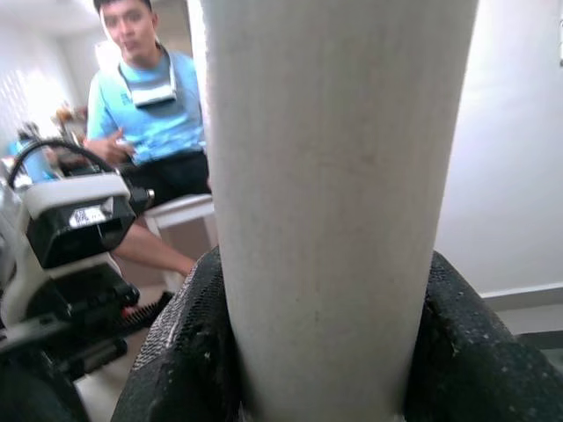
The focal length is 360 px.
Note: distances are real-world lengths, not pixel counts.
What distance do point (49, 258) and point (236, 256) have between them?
0.166 meters

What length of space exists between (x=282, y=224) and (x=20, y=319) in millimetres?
213

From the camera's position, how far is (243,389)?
6.8 centimetres

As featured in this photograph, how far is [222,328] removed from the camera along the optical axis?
63 millimetres

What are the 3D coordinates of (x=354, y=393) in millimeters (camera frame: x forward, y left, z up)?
(61, -12, -31)

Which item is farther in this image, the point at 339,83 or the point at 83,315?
the point at 83,315

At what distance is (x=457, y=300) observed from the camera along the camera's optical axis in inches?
2.52

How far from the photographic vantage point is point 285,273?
5.5 cm

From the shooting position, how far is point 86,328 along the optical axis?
0.652 ft

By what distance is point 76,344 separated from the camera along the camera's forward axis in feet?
0.642

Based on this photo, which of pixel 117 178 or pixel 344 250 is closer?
pixel 344 250

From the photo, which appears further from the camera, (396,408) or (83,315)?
(83,315)

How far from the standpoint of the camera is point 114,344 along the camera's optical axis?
207mm

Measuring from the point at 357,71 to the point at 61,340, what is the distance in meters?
0.208

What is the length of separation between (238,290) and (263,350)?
1.1 cm

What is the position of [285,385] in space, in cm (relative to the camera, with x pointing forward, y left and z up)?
(6.2, -0.1, -3.0)

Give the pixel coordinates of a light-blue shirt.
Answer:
[160,130]

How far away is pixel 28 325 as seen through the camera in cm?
19.2
